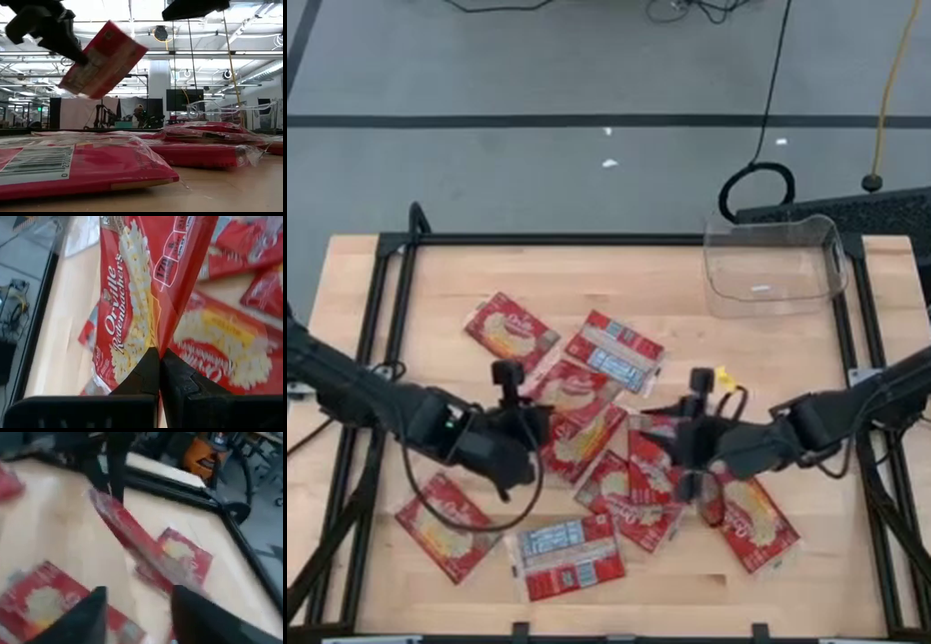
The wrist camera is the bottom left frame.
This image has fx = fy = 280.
to point at the held bag at (127, 530) how must the gripper move in left right and up down
0.001 meters to the left and 0.007 meters up
Advance the TCP 0.038 meters along its approach direction: would it remain short of the held bag at (127, 530)? Return a boolean.
true
